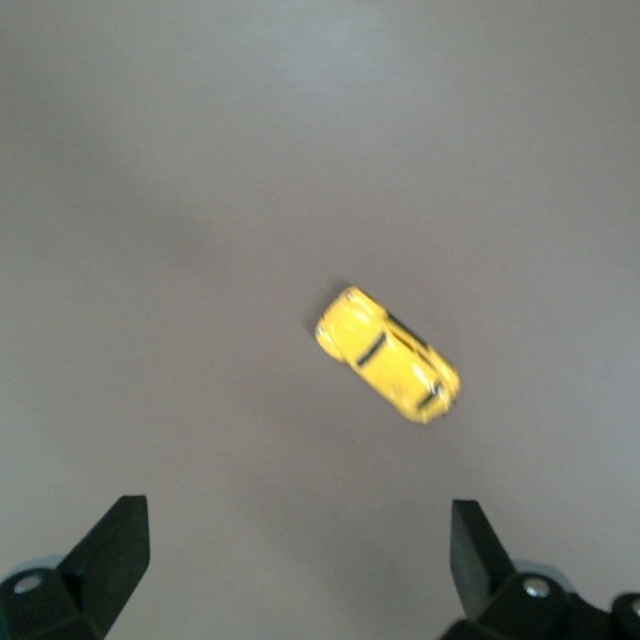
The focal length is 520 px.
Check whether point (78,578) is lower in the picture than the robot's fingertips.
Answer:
yes
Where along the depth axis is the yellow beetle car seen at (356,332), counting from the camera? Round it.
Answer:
34 cm
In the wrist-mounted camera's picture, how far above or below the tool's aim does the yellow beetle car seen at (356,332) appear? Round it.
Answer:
3 cm up
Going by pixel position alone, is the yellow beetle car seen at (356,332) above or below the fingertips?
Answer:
above
